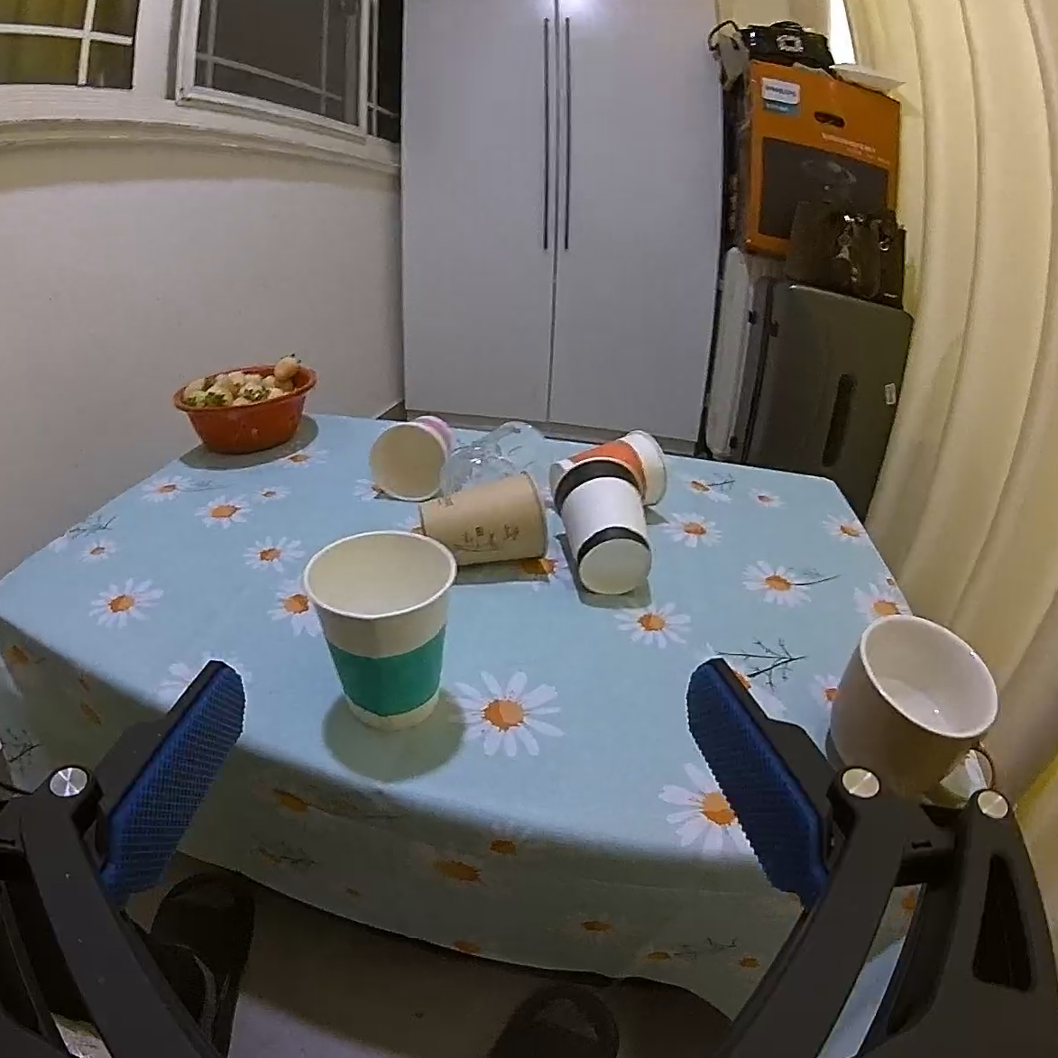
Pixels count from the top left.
If a detector's box slid from the white cup located at [916, 699] onto the brown paper cup located at [495, 520] by mistake, did it slide left or right?
=> left
Looking from the camera, where would a wedge on the white cup located at [916, 699] stop it from drifting sideways into the teal-banded paper cup located at [375, 590], left or right?
=> left
Is it false that the brown paper cup located at [495, 520] is closer to the camera than the white cup located at [916, 699]?
=> yes
Were the two exactly the same model, which would appear bigger in this gripper's view, the white cup located at [916, 699] or the brown paper cup located at [495, 520]?
=> the white cup
In standard image coordinates, where y grows downward, which of the brown paper cup located at [495, 520] or the white cup located at [916, 699] has the larger y value?
=> the white cup
